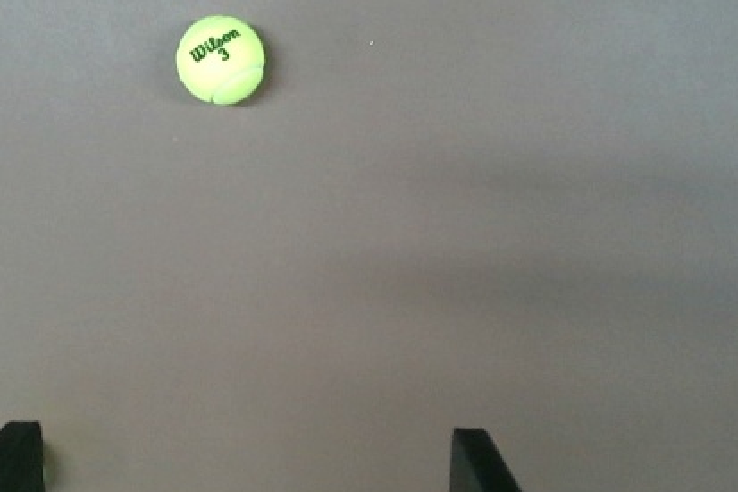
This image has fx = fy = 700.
**Question:** left or right of the gripper, the tennis ball?
**Answer:** Left

**Question:** Based on the wrist camera, what up or down move of the end effector aligns it with the tennis ball?
**Answer:** Up 0.140 m

**Question:** If the hand keeps moving straight where it points, how far until the fingertips are level with the tennis ball?
**Answer:** 0.370 m

